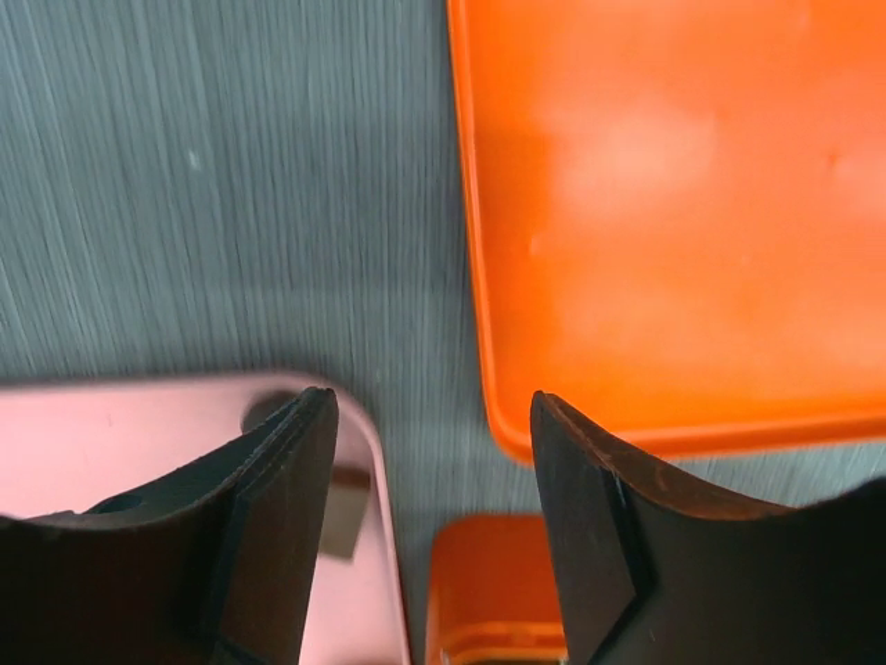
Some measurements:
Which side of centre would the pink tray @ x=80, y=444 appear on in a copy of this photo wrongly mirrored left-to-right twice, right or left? left
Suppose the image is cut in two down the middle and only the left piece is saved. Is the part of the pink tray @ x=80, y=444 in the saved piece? yes
